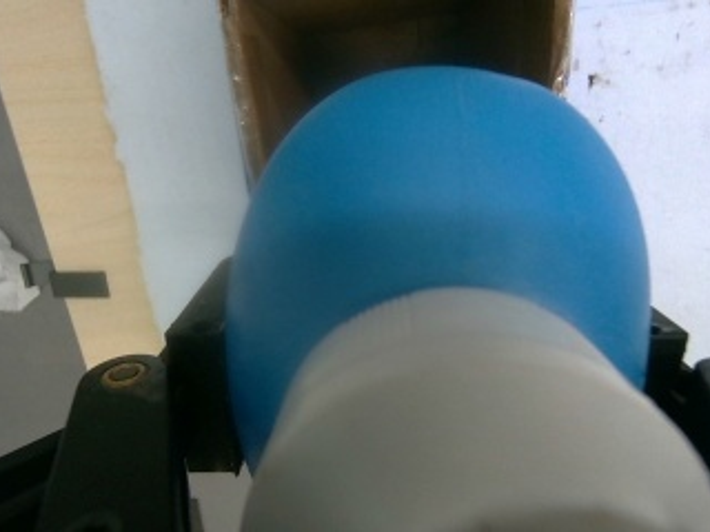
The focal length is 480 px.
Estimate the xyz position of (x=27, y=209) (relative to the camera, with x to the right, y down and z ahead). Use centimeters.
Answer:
(-72.1, -12.5, 105.4)

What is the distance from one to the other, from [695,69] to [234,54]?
0.938 feet

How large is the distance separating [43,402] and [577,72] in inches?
53.68

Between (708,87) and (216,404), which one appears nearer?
(216,404)

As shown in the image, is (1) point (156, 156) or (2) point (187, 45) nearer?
(2) point (187, 45)

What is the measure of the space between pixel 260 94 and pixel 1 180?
1.154 metres

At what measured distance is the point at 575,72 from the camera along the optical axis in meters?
0.290

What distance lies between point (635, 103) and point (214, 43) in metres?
0.263

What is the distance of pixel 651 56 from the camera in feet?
0.937

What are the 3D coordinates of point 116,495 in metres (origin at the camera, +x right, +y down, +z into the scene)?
(-0.031, 0.030, 0.062)

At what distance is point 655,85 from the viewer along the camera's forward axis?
0.290 m

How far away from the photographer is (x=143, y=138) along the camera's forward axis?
0.317 m

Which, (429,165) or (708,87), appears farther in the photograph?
(708,87)

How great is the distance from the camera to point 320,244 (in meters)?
0.084

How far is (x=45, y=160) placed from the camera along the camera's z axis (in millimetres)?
341

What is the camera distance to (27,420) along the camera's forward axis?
1.210 m

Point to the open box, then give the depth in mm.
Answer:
(267,76), 173 mm

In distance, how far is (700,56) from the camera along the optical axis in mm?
285
